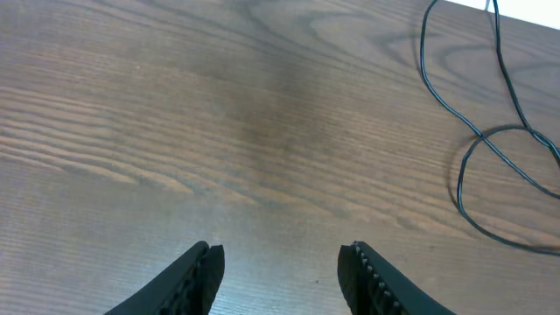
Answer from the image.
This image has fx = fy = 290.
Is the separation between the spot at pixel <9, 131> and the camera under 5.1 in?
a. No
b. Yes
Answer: a
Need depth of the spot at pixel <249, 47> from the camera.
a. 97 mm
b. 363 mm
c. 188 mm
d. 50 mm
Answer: b
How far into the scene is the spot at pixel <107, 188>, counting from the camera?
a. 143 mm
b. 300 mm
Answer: b
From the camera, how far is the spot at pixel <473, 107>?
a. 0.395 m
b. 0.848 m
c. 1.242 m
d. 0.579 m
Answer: a
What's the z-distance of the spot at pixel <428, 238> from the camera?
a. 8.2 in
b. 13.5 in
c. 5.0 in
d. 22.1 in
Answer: b
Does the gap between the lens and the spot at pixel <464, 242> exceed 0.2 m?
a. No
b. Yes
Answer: b
